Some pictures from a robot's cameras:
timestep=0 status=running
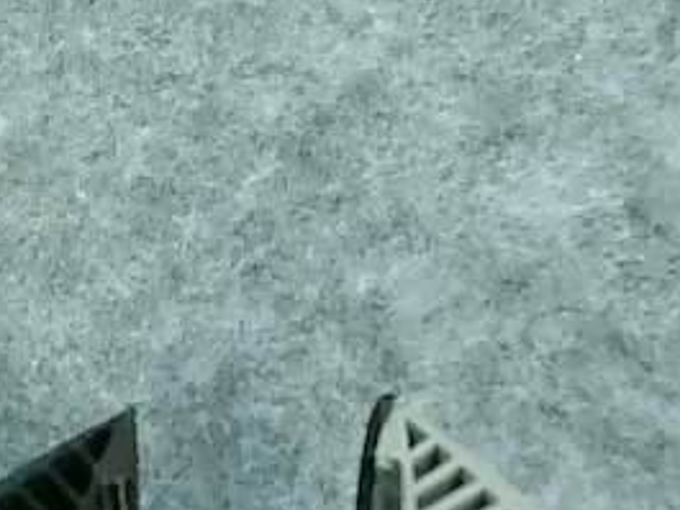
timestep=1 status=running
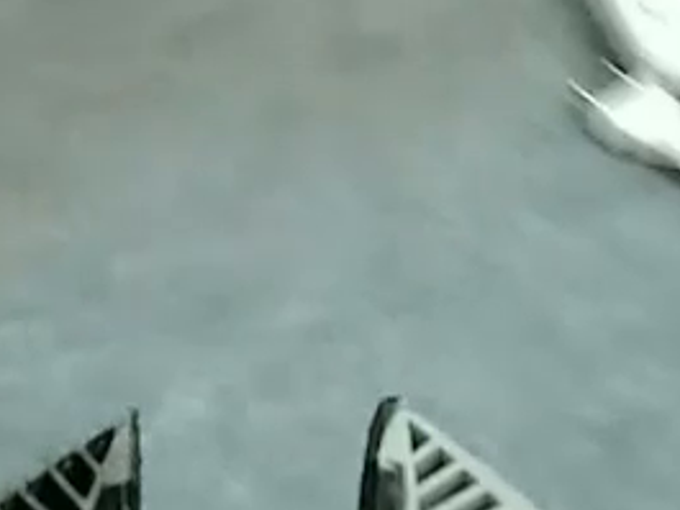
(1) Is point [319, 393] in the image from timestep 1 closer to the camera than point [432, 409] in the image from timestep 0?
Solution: nope
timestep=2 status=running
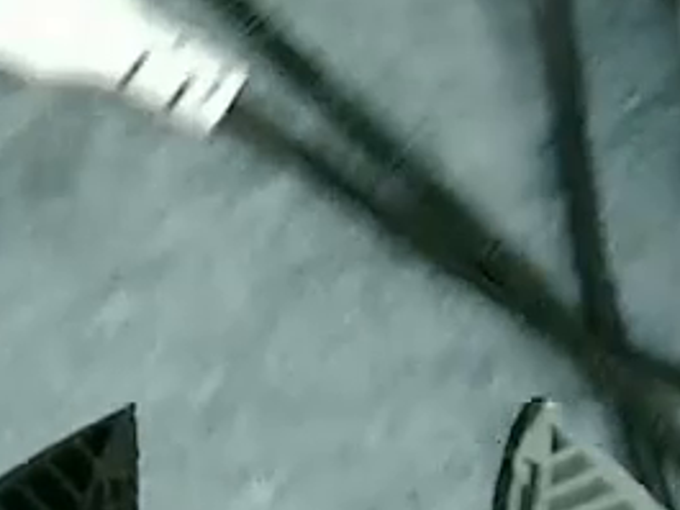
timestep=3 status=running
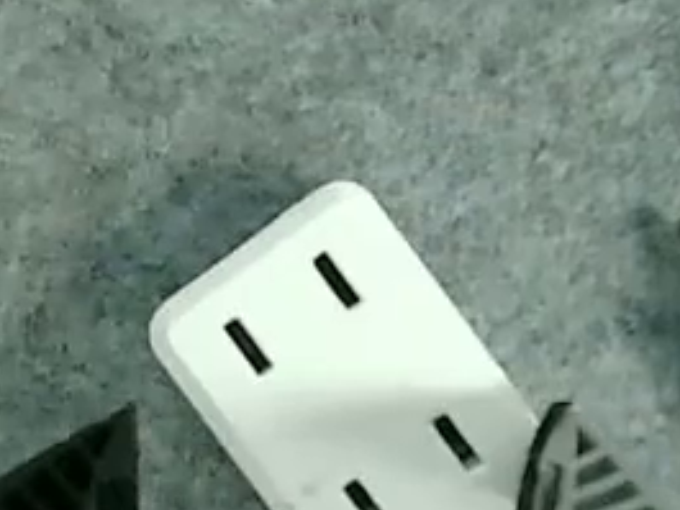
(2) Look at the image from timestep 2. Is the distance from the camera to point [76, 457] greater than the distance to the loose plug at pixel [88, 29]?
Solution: nope
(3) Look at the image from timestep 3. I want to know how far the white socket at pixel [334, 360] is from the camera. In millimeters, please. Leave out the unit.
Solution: 126
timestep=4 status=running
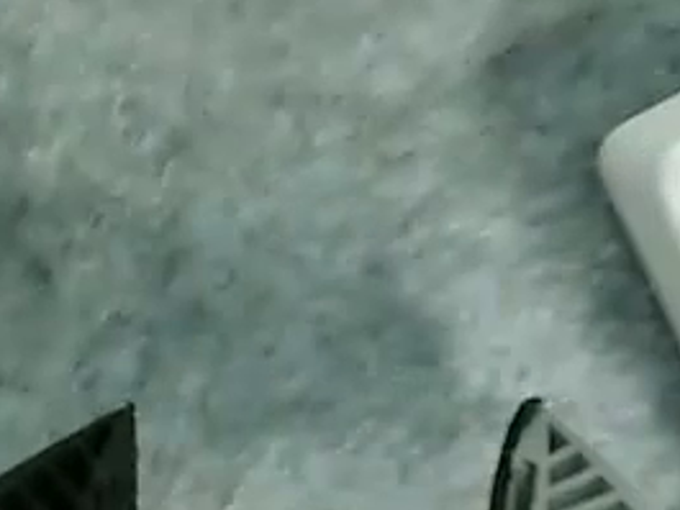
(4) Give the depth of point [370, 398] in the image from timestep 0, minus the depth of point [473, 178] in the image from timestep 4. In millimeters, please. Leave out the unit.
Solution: 28
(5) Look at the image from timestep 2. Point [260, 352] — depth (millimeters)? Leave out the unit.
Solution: 183
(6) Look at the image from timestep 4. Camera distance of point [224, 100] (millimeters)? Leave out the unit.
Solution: 122
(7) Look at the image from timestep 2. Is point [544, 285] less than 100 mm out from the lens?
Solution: nope
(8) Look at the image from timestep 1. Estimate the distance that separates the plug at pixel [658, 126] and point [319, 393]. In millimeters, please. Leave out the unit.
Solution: 123
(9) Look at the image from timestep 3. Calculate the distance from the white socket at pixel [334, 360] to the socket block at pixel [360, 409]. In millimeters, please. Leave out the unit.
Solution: 6
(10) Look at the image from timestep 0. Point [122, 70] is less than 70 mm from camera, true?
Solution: nope
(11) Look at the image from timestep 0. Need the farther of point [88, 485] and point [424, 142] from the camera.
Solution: point [424, 142]
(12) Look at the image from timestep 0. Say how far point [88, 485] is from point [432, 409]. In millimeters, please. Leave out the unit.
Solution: 51
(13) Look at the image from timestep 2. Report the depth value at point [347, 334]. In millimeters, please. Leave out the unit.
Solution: 183
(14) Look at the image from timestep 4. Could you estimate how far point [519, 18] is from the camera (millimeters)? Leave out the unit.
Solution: 122
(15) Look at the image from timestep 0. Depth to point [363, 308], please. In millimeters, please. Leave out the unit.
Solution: 155
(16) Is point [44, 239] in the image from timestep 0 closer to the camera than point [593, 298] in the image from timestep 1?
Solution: yep
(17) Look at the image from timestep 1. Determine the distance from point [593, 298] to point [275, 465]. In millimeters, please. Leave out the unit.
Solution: 98
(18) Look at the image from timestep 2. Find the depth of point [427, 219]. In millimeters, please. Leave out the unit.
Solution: 178
